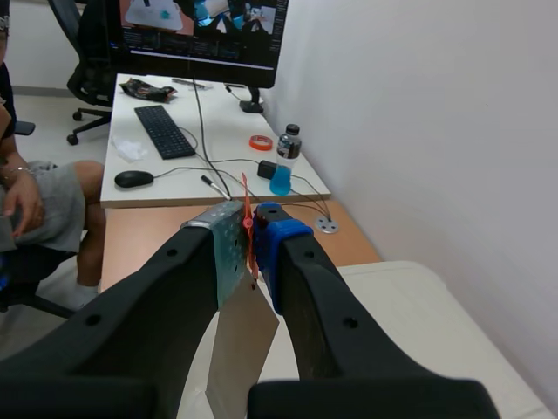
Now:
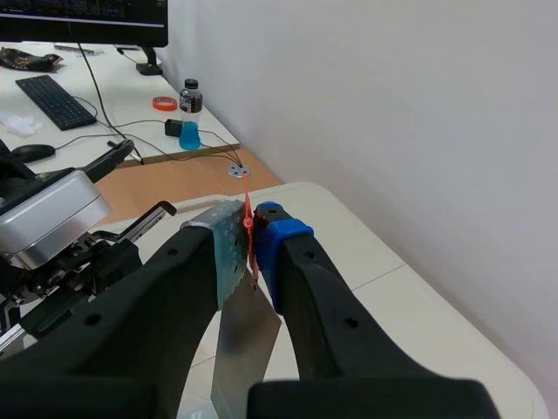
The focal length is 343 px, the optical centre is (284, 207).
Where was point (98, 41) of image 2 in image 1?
[210, 79]
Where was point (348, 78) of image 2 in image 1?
[477, 148]
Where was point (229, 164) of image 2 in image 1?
[317, 216]
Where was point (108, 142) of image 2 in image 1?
[202, 176]
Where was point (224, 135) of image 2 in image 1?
[316, 184]
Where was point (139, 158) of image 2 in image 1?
[229, 197]
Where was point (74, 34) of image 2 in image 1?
[192, 71]
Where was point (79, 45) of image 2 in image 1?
[193, 80]
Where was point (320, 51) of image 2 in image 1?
[444, 113]
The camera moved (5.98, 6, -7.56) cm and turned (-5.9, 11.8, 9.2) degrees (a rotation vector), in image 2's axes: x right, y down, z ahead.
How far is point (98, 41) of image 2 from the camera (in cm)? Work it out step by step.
In image 1: (210, 79)
Lens distortion: small
Without the rotation = (210, 79) rotated by (5.9, -11.8, -9.2) degrees = (100, 47)
Disparity in y = 47 - 41 = 6 px, too small to triangulate
Depth by eye ≈ 122.8 cm
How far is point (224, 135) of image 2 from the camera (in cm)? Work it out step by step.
In image 1: (316, 184)
Lens distortion: small
Without the rotation = (316, 184) rotated by (5.9, -11.8, -9.2) degrees = (238, 149)
Disparity in x = 238 - 224 = 14 px
Pixels from centre = 238 - 284 = -46 px
Depth = (focal length * move right - pixels from centre * move ahead) / disparity = (343 * 5.98 - (-46) * (-7.56)) / 14 = (2051.14 - 347.76) / 14 = 1703.38 / 14 = 121.7 cm
